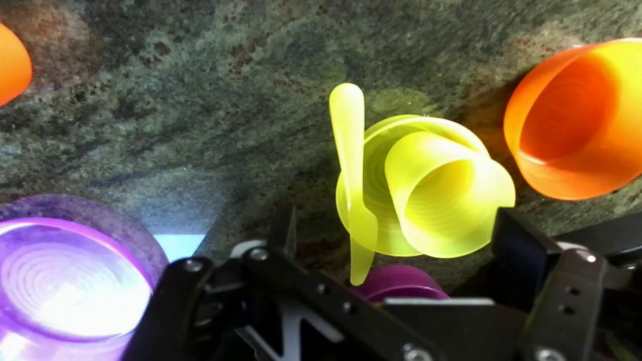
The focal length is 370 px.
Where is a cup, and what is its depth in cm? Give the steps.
Location: (574, 109)
Opposite edges: (572, 48), (572, 199)
Apparent size = 199 − 48 = 151 px
Actual size ≈ 11.4 cm
Distance = focal length × actual size / apparent size = 370 × 11.4 / 151 = 27.9 cm
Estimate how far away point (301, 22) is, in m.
0.27
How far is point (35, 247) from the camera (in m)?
0.34
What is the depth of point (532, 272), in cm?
13.0
